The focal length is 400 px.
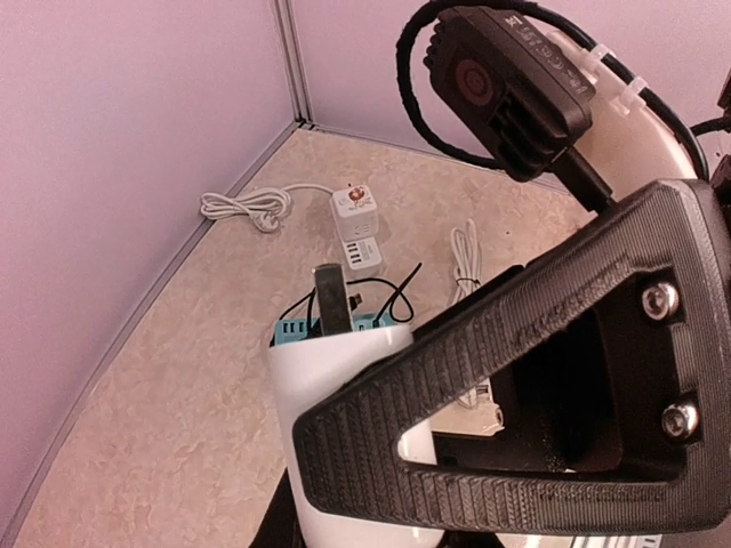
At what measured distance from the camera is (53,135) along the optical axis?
387 mm

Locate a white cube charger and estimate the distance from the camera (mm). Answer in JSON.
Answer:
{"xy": [356, 223], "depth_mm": 579}

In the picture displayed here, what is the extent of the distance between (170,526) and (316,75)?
2.883 ft

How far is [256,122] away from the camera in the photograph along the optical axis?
0.773 m

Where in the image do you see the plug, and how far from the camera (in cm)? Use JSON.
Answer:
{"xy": [308, 363], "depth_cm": 6.4}

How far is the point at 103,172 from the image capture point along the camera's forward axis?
19.05 inches

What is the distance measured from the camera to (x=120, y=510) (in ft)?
1.367

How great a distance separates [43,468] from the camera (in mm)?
446

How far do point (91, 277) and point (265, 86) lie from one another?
505 millimetres

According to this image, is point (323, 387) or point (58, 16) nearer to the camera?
point (323, 387)

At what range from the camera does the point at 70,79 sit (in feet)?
1.239

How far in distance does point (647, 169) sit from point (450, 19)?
0.225 ft

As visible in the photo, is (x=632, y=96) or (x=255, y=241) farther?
(x=255, y=241)

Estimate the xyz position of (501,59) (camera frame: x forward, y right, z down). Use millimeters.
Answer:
(93, 36, -57)

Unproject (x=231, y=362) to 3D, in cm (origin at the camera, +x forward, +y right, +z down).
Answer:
(54.4, -19.3, 12.5)

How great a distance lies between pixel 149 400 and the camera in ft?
1.687

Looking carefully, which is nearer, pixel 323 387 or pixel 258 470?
pixel 323 387

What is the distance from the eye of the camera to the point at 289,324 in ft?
1.741

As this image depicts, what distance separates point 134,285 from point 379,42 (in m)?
0.631
